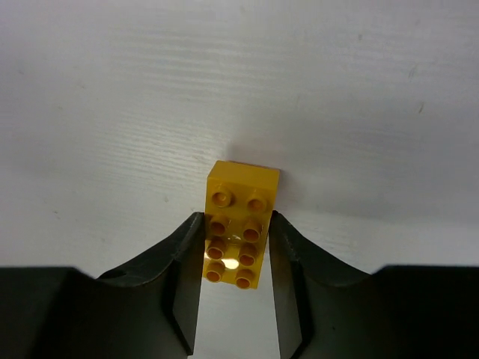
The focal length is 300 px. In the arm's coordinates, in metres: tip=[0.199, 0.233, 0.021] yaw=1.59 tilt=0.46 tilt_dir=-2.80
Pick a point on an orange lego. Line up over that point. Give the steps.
Orange lego: at (242, 190)
Where the gripper would land: (237, 219)
Offset right in the image ≈ 0.004 m
Offset up in the image ≈ 0.021 m
Image right, in the arm's axes = (cos(yaw), sin(yaw)) = (cos(1.59), sin(1.59)) = (-0.019, 1.000)
Image up, in the arm's axes = (-sin(yaw), cos(yaw)) = (-1.000, -0.019)
Move = offset right × image right + offset up × image up = 0.004 × (-0.019, 1.000) + 0.021 × (-1.000, -0.019) = (-0.021, 0.004) m
Target = tip + move = (0.199, 0.233) + (-0.021, 0.004) = (0.178, 0.237) m
Length of the move = √((-0.021)² + 0.004²) = 0.021 m
Lined up already (within 0.02 m)? 0.021 ≥ 0.02, so no
